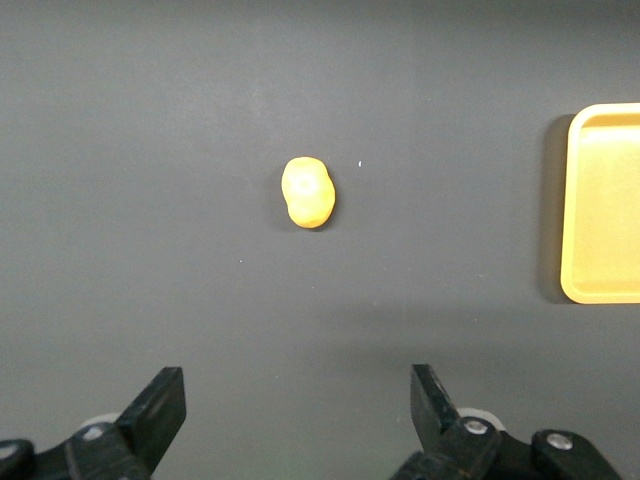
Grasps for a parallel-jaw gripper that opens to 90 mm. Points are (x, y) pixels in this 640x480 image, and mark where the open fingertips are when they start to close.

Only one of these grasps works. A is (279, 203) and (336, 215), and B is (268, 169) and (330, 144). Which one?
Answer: A

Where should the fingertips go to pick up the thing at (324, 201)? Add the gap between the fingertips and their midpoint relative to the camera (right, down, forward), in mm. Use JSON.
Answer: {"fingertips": [[278, 200], [340, 183]], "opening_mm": 87, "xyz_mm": [-18, -70, 522]}

